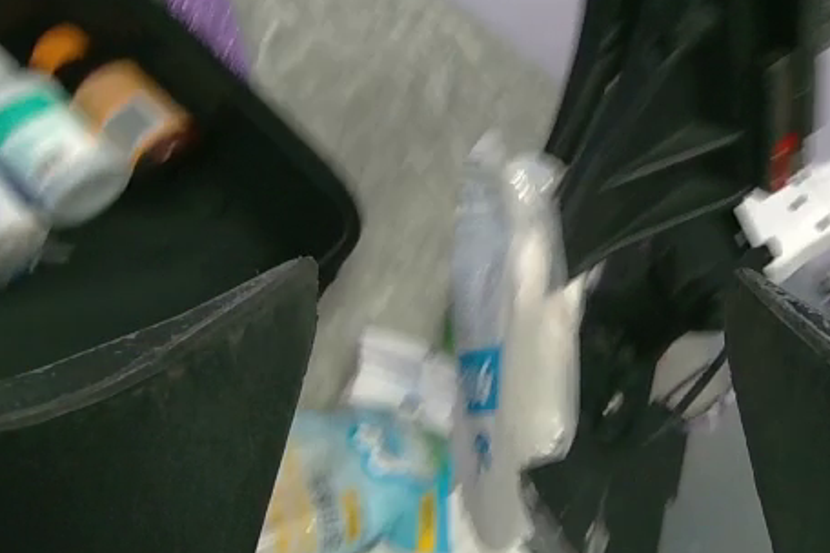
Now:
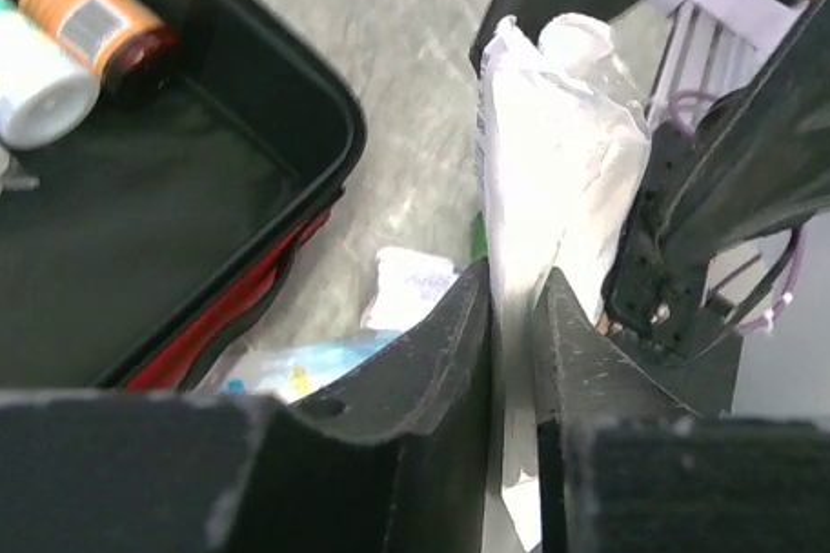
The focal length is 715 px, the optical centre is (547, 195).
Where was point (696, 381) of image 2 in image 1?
[645, 470]
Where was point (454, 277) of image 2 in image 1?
[427, 360]
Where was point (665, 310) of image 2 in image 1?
[617, 399]
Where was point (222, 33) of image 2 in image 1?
[243, 135]
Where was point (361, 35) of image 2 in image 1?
[354, 144]
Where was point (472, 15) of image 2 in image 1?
[449, 135]
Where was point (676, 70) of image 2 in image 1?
hidden
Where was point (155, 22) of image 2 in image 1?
[185, 120]
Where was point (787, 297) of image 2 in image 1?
[730, 398]
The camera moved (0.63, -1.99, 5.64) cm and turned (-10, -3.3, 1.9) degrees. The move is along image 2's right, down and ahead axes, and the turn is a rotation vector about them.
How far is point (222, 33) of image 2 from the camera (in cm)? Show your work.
In image 1: (243, 135)
Lens distortion: small
Without the rotation = (243, 135) rotated by (10, 3.3, -1.9) degrees = (279, 19)
Shift in x = 279 - 222 = 57 px
Pixels from centre = 279 - 547 = -268 px
Depth = (focal length × move right - pixels from centre × move ahead) / shift = (715 × 0.63 - (-268) × 5.64) / 57 = (450.45 - (-1511.52)) / 57 = 1961.97 / 57 = 34.4 cm
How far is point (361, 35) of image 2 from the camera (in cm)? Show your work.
In image 1: (354, 144)
Lens distortion: small
Without the rotation = (354, 144) rotated by (10, 3.3, -1.9) degrees = (389, 23)
Shift in x = 389 - 361 = 28 px
Pixels from centre = 389 - 547 = -158 px
Depth = (focal length × move right - pixels from centre × move ahead) / shift = (715 × 0.63 - (-158) × 5.64) / 28 = (450.45 - (-891.12)) / 28 = 1341.57 / 28 = 47.9 cm
